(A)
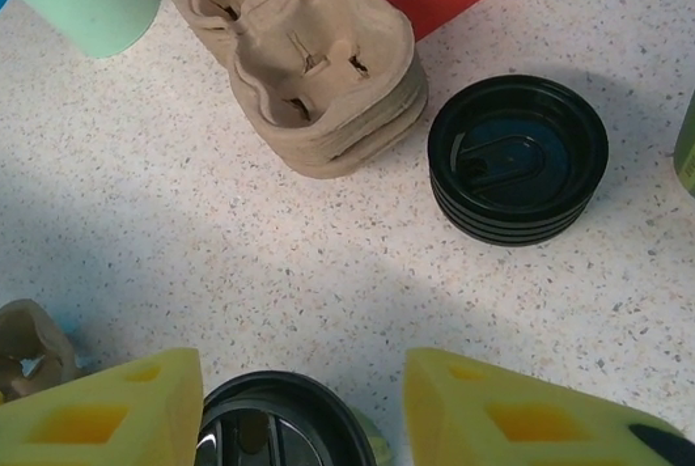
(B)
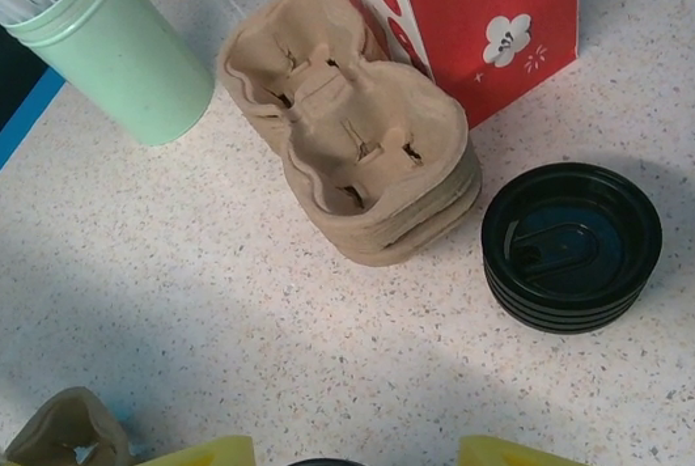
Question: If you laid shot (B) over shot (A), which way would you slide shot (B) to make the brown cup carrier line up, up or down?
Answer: up

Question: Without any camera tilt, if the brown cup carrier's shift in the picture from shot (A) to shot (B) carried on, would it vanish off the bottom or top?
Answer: bottom

